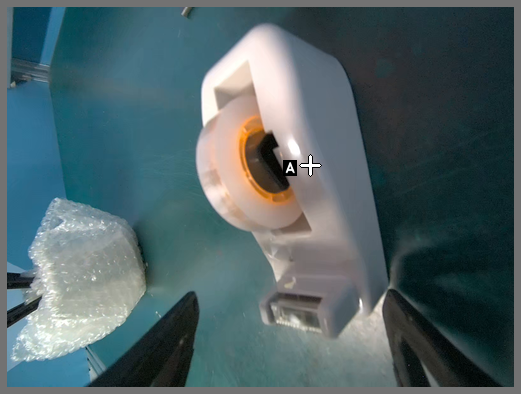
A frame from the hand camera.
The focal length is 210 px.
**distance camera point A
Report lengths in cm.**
Roughly 7.2 cm.

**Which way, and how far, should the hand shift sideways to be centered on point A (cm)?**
0.8 cm right, more or less.

